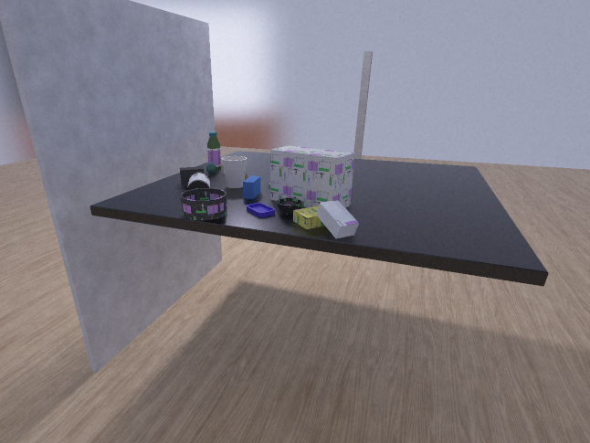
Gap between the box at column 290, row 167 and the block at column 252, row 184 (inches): 1.9 inches
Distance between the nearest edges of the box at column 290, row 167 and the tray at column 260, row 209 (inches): 2.7 inches
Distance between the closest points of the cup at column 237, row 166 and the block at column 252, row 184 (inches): 1.9 inches
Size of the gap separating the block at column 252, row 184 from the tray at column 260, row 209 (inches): 3.0 inches
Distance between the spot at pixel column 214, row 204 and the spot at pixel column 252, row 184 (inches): 7.6 inches
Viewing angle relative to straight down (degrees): 70°
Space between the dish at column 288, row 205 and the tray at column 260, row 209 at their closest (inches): 0.4 inches
